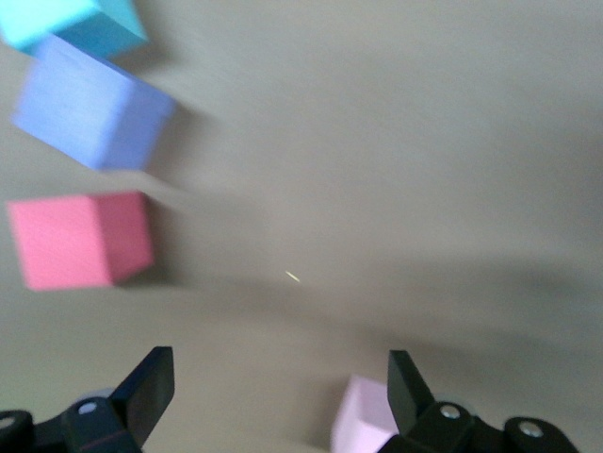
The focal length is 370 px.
Q: The light blue block at (105, 28) won't move. To reach it, does the pink matte foam cube at (78, 241) go up or down in the image?
A: Up.
Q: With respect to the pink matte foam cube at (78, 241), what is the relative position of the purple block at (87, 108) along the camera's left/right, up/down and forward/back axes?
A: Right: 1.6 cm; up: 8.2 cm; back: 1.7 cm.
Q: Please indicate whether the gripper jaws are to the right or left of the light blue block at (105, 28) in the image.
A: Right.
Q: Is 20 cm forward too short, in the sense that the gripper's fingertips would stop short of the light blue block at (105, 28)? True or false?
A: False.
